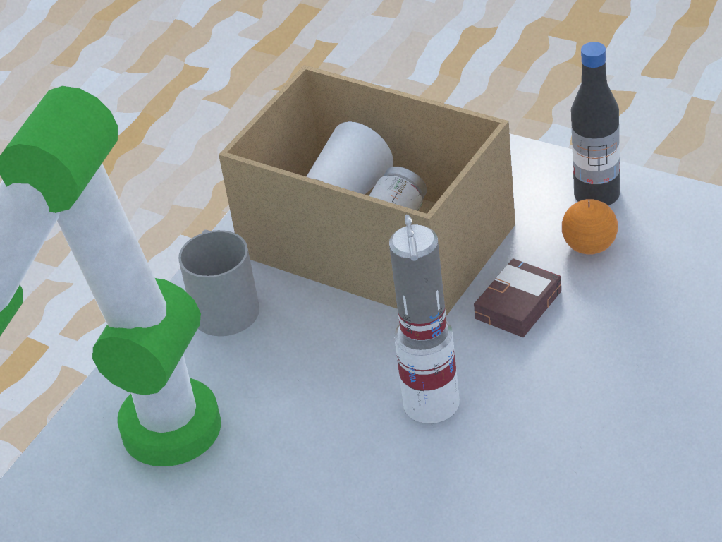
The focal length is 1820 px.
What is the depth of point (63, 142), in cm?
183.6
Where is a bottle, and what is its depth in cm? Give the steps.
Pixel: (595, 131)
Edges: (571, 124), (618, 123)
Apparent size = √((618 − 571)² + (124 − 123)²) = 47 px
Physical size ≈ 5.9 cm
Depth = focal length × physical size / apparent size = 1820 × 5.9 / 47 = 228.5 cm
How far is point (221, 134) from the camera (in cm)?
374.8
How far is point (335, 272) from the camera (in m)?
2.285
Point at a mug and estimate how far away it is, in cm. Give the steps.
Pixel: (220, 281)
Edges: (208, 230), (229, 335)
Apparent size = √((229 − 208)² + (335 − 230)²) = 107 px
Physical size ≈ 13.2 cm
Depth = focal length × physical size / apparent size = 1820 × 13.2 / 107 = 224.5 cm
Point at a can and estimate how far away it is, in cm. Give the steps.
Pixel: (428, 376)
Edges: (399, 375), (455, 369)
Apparent size = √((455 − 399)² + (375 − 369)²) = 56 px
Physical size ≈ 6.4 cm
Depth = focal length × physical size / apparent size = 1820 × 6.4 / 56 = 208.0 cm
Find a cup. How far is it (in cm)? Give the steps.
Pixel: (352, 158)
Edges: (326, 145), (380, 177)
Apparent size = √((380 − 326)² + (177 − 145)²) = 63 px
Physical size ≈ 8.1 cm
Depth = focal length × physical size / apparent size = 1820 × 8.1 / 63 = 234.0 cm
